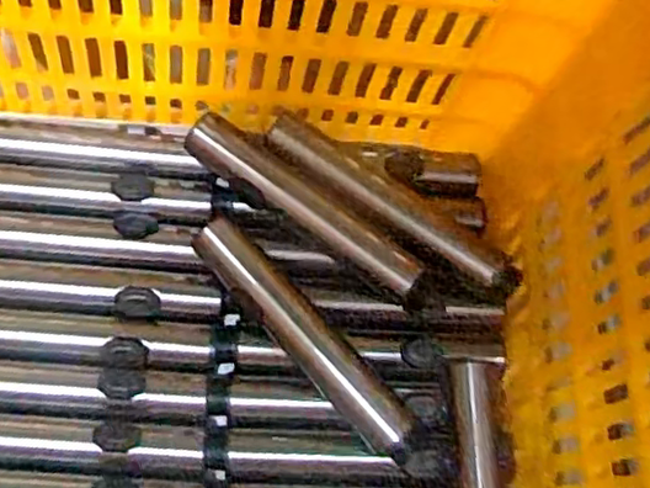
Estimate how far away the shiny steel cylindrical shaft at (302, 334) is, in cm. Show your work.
Edges: (204, 226), (405, 446)
True size ≈ 14.9 cm
Size in the image = sqrt((405 - 204)^2 + (446 - 226)^2) = 298 px
Focal length ≈ 820 px
Depth = focal length * true size / size in the image = 820 * 14.9 / 298 = 41.0 cm
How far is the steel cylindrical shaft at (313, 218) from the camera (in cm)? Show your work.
Edges: (192, 128), (434, 301)
True size ≈ 15.7 cm
Size in the image = sqrt((434 - 192)^2 + (301 - 128)^2) = 297 px
Depth = focal length * true size / size in the image = 820 * 15.7 / 297 = 43.3 cm
